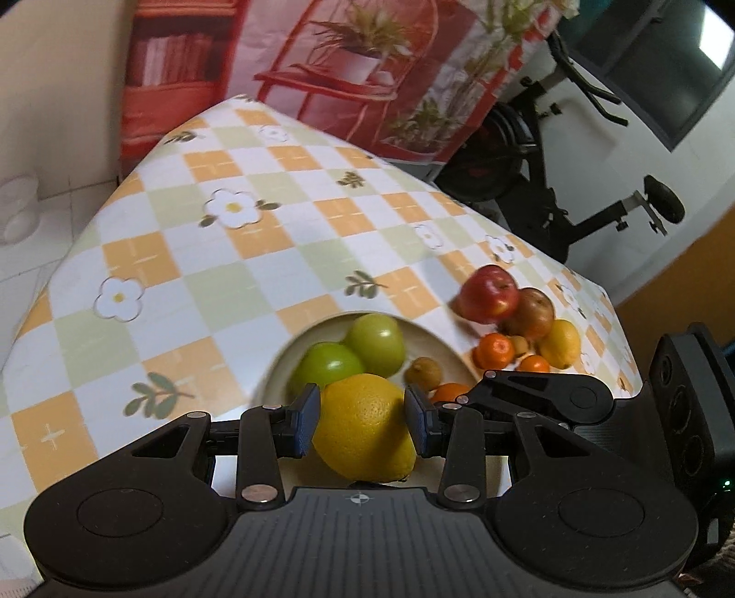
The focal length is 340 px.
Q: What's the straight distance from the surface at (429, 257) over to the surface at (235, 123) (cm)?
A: 31 centimeters
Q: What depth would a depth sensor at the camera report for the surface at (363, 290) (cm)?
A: 32 centimeters
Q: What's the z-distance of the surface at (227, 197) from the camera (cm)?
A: 31 centimeters
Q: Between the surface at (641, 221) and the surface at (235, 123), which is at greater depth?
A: the surface at (641, 221)
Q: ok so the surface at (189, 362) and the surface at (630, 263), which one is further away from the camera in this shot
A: the surface at (630, 263)
